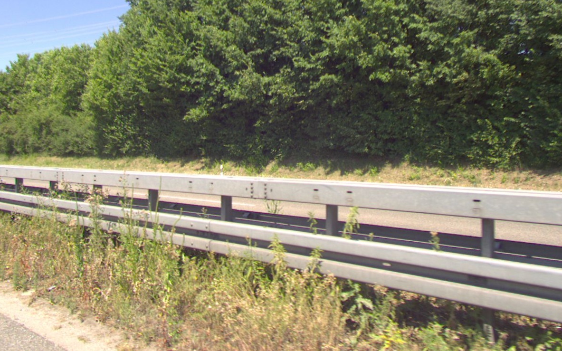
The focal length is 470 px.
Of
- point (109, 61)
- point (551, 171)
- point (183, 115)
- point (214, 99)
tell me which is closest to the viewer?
point (551, 171)

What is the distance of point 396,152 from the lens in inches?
1108

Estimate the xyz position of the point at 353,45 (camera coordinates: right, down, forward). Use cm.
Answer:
(380, -664, 2484)

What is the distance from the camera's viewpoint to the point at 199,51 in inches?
1387

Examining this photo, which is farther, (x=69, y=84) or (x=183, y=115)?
(x=69, y=84)

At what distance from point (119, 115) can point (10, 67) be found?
4132 centimetres

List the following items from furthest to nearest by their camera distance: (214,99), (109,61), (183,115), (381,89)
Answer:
1. (109,61)
2. (183,115)
3. (214,99)
4. (381,89)

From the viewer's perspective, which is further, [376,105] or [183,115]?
[183,115]

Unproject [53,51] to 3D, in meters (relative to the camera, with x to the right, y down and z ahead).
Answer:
(-33.45, -17.61, 66.46)

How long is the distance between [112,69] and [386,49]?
27.4 metres

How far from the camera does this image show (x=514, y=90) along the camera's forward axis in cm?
2272

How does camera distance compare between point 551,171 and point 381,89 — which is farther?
point 381,89

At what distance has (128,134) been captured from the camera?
42.6 meters

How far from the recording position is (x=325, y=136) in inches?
1200

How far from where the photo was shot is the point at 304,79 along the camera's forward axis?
2758 centimetres

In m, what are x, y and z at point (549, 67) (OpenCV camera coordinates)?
(11.98, -4.74, 21.80)

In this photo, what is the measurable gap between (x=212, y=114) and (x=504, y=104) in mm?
18788

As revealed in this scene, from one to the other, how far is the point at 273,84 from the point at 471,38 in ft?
39.6

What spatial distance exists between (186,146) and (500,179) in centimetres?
2352

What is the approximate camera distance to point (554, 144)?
2201 cm

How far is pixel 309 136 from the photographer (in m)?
32.0

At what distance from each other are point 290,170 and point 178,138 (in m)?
12.8

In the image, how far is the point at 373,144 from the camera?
28.1 metres
